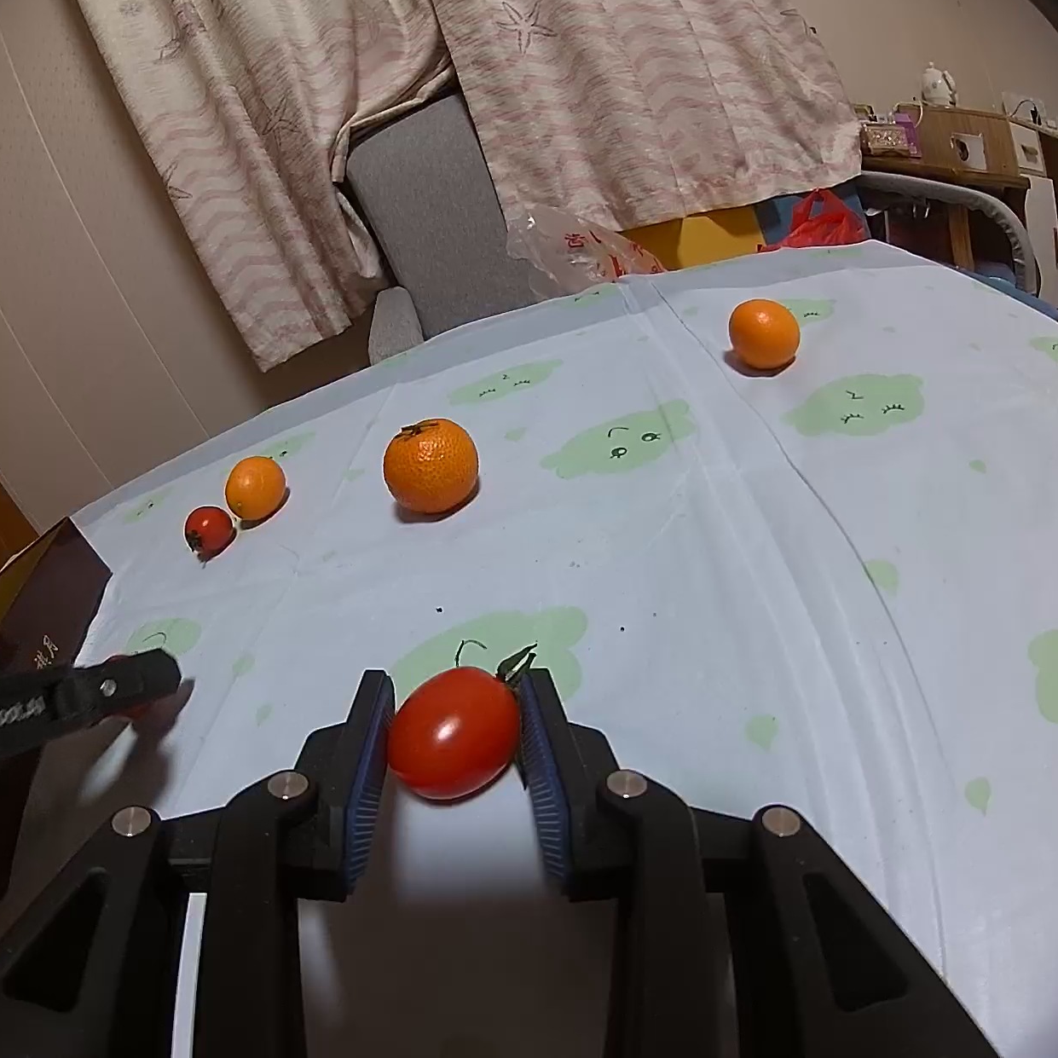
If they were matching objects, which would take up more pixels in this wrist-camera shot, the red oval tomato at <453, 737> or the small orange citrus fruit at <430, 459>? the red oval tomato
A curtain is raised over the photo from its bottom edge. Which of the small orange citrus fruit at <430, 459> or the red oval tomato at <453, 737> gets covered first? the red oval tomato
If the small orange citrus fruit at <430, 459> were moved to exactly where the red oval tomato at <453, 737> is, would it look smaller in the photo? no
